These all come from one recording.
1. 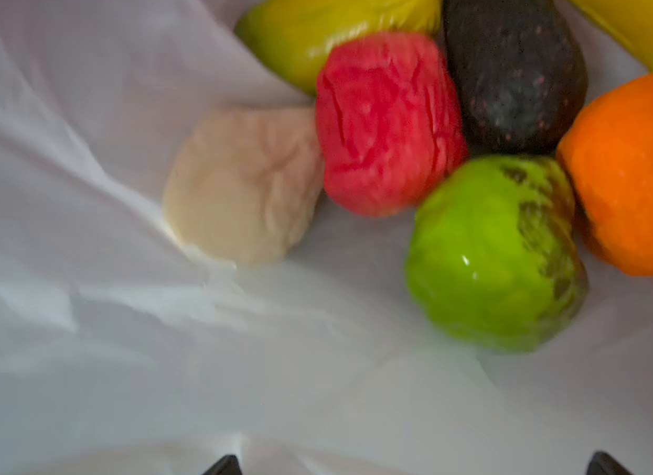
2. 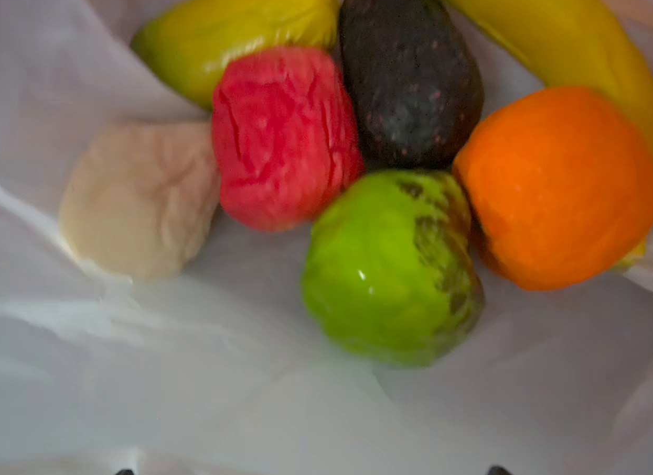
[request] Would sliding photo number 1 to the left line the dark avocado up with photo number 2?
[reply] yes
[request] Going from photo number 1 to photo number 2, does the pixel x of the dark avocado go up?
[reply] no
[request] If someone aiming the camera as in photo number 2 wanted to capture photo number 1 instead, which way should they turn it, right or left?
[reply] left
